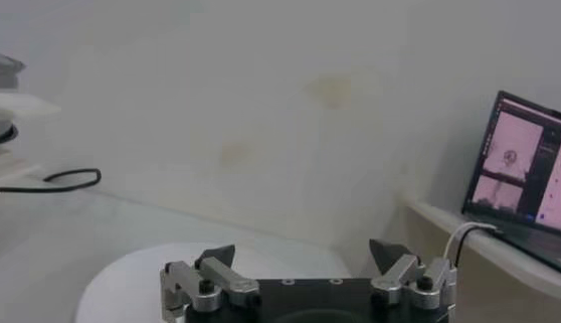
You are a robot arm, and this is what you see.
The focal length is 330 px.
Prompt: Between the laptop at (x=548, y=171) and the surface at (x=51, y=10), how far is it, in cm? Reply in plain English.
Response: The Euclidean distance from the surface at (x=51, y=10) to the laptop at (x=548, y=171) measures 98.6 centimetres.

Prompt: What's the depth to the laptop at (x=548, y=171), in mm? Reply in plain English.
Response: The camera is separated from the laptop at (x=548, y=171) by 661 millimetres.

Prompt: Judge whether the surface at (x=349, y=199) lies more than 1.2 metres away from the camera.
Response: nope

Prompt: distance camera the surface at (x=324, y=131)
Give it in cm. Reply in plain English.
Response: The surface at (x=324, y=131) is at a depth of 68.1 centimetres.

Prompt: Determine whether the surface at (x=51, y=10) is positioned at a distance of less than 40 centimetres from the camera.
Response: nope

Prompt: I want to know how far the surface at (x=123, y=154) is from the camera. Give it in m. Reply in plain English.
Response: The z-distance from the camera to the surface at (x=123, y=154) is 0.639 metres.

